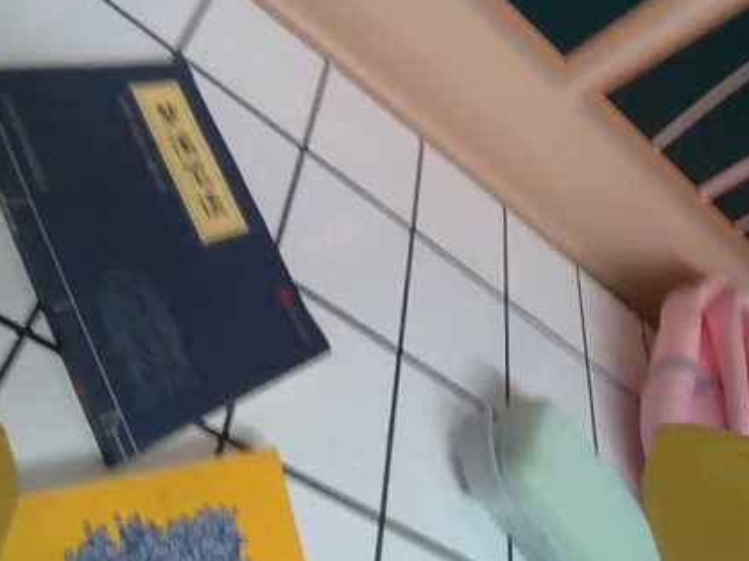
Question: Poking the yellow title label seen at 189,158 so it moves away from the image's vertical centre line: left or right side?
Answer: Right.

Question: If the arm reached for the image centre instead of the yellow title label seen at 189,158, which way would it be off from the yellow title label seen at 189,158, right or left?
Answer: Right.

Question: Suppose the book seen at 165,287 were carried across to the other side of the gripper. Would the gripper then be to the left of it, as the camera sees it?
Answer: Yes.

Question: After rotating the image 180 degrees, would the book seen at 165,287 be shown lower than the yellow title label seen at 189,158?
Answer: No.

